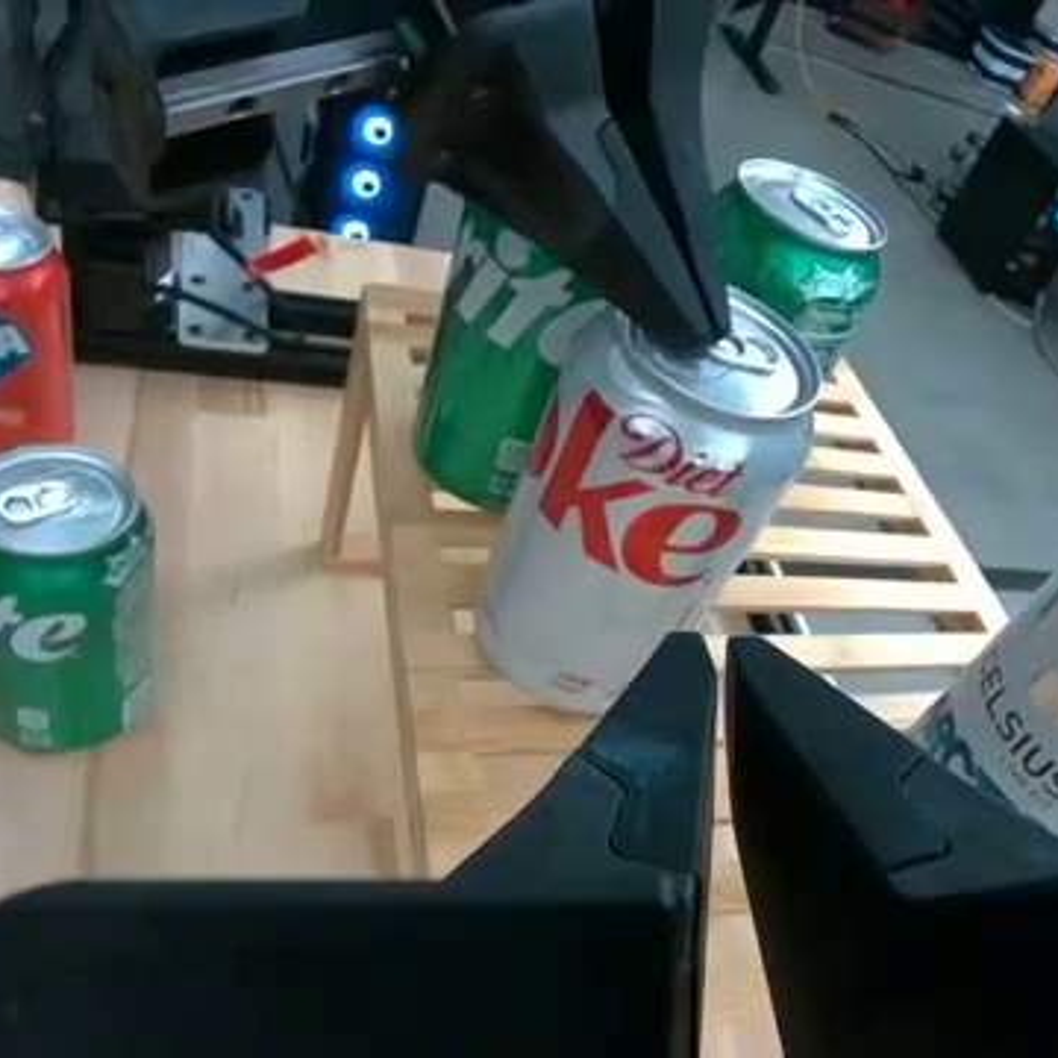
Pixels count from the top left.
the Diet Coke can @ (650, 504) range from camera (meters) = 0.223
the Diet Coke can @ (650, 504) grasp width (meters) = 0.060
